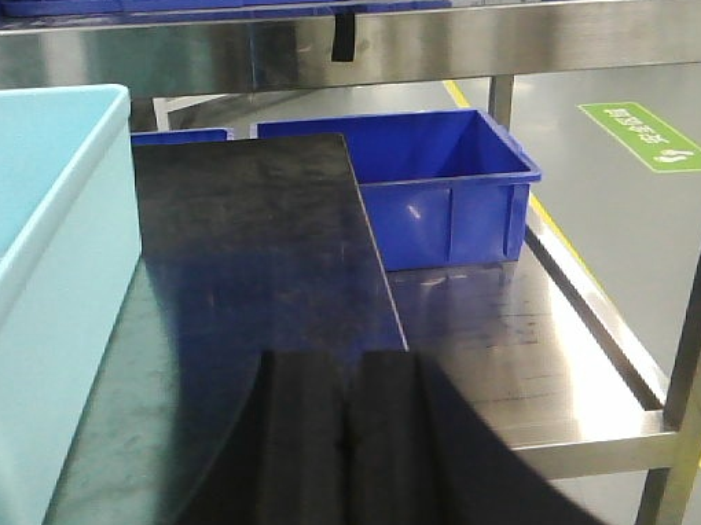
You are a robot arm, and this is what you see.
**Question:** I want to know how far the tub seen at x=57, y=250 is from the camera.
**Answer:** 26.8 centimetres.

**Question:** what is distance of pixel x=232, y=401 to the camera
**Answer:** 30.8 centimetres.

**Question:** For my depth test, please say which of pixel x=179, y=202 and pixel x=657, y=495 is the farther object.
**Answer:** Pixel x=657, y=495.

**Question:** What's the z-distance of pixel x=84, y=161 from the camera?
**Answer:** 29.2 centimetres.

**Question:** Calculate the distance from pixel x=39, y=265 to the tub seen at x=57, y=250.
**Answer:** 1.9 centimetres.

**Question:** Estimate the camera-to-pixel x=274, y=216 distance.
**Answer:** 46.1 centimetres.

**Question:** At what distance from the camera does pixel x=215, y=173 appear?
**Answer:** 53.1 centimetres.

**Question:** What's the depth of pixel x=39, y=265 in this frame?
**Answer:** 25.0 centimetres.

